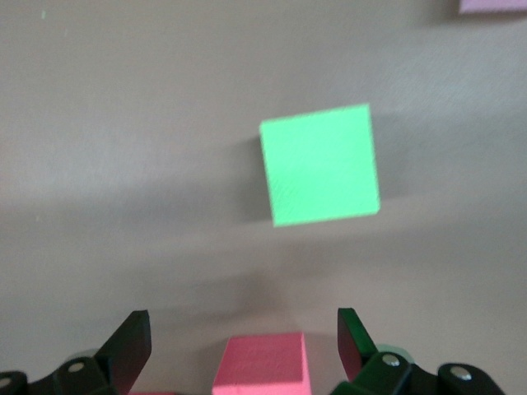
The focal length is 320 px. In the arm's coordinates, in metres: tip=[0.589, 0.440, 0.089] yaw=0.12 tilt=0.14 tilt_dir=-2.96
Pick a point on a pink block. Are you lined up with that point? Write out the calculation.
Pink block: pixel (268, 364)
Where the gripper would land: (266, 259)
Offset right in the picture ≈ 0.005 m
Offset up in the picture ≈ -0.064 m
Picture right, in the arm's axes = (cos(yaw), sin(yaw)) = (cos(0.12), sin(0.12)) = (0.993, 0.120)
Picture up, in the arm's axes = (-sin(yaw), cos(yaw)) = (-0.120, 0.993)
Move = offset right · picture right + offset up · picture up = 0.005 · (0.993, 0.120) + (-0.064) · (-0.120, 0.993) = (0.013, -0.063) m
New position = tip + move = (0.589, 0.440) + (0.013, -0.063) = (0.602, 0.377) m
Length of the move = √(0.013² + (-0.063)²) = 0.064 m
Lined up (within 0.02 m)? 0.064 ≥ 0.02, so no
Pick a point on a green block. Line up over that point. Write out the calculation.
Green block: pixel (319, 154)
Where the gripper would land: (266, 259)
Offset right in the picture ≈ 0.038 m
Offset up in the picture ≈ 0.082 m
Picture right, in the arm's axes = (cos(yaw), sin(yaw)) = (cos(0.12), sin(0.12)) = (0.993, 0.120)
Picture up, in the arm's axes = (-sin(yaw), cos(yaw)) = (-0.120, 0.993)
Move = offset right · picture right + offset up · picture up = 0.038 · (0.993, 0.120) + 0.082 · (-0.120, 0.993) = (0.028, 0.086) m
New position = tip + move = (0.589, 0.440) + (0.028, 0.086) = (0.617, 0.526) m
Length of the move = √(0.028² + 0.086²) = 0.090 m
Lined up before the move (within 0.02 m)? 0.090 ≥ 0.02, so no
